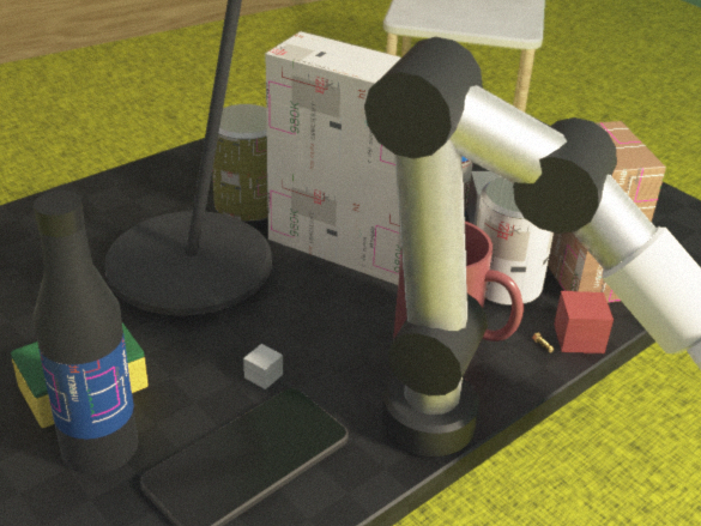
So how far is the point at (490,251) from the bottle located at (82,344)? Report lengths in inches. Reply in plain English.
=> Straight-line distance, the point at (490,251) to the bottle located at (82,344): 13.7 inches.
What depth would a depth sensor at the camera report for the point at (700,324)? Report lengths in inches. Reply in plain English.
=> Looking through the camera, the point at (700,324) is about 24.4 inches away.
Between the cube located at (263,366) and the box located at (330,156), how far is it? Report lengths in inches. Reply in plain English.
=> From the box located at (330,156) to the cube located at (263,366) it is 8.7 inches.
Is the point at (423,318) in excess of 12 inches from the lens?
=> Yep
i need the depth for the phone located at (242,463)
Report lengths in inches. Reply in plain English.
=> The phone located at (242,463) appears at a camera distance of 28.5 inches.
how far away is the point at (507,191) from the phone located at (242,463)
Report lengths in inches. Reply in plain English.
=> The Euclidean distance from the phone located at (242,463) to the point at (507,191) measures 14.1 inches.
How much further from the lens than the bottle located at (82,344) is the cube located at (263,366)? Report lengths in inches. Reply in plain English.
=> Relative to the camera, the cube located at (263,366) is deeper than the bottle located at (82,344) by 5.8 inches.
